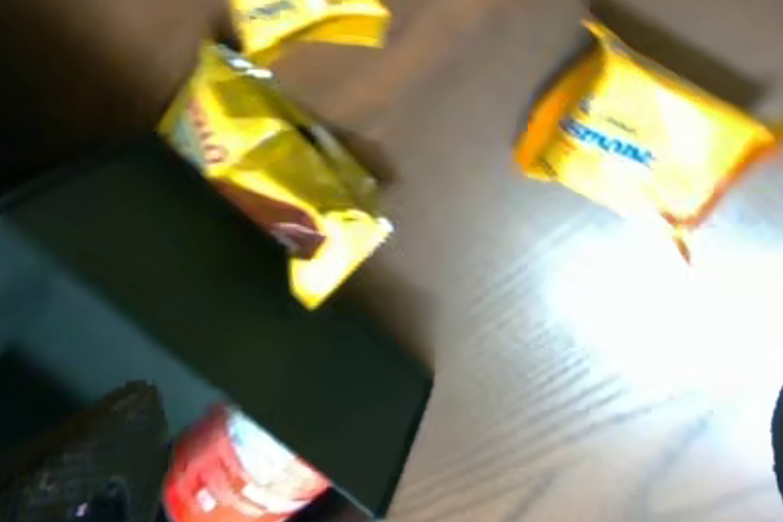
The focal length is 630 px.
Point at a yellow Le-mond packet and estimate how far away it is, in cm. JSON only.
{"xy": [261, 149], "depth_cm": 24.4}
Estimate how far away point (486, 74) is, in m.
0.24
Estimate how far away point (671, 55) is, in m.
0.22
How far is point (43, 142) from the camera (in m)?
0.30
